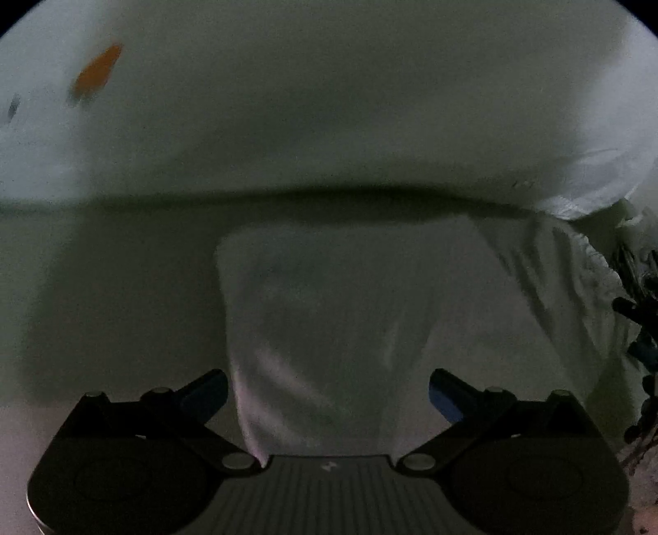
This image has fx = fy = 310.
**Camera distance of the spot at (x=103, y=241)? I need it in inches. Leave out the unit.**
10

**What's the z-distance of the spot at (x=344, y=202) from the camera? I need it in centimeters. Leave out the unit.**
32

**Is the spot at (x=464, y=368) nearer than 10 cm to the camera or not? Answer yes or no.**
no

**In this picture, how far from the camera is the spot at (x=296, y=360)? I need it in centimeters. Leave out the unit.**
23

